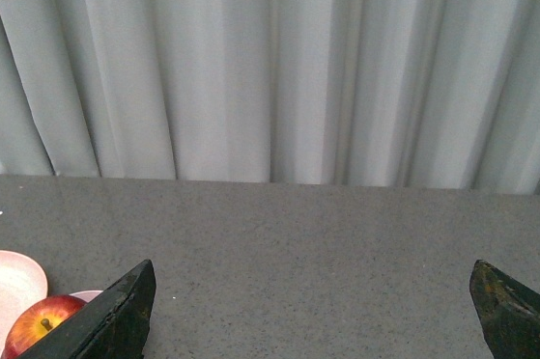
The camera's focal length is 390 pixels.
Could you tell me how far to the left or right the apple @ column 48, row 313 is from the fingers?

left 20.4 cm

In the gripper frame, how far must I translate up or down so I'm aligned with the apple @ column 48, row 313?

down 19.4 cm

how far till the fingertips are even with the apple @ column 48, row 313

15.4 cm

